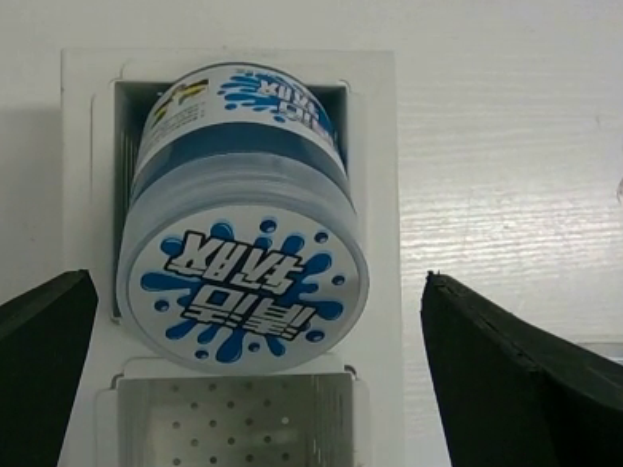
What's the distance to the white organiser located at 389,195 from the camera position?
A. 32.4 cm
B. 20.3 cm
B

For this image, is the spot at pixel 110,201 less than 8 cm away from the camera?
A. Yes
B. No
B

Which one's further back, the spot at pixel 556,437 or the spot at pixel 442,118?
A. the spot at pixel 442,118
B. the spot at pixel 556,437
A

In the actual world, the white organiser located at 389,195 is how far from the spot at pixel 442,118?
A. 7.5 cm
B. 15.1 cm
B

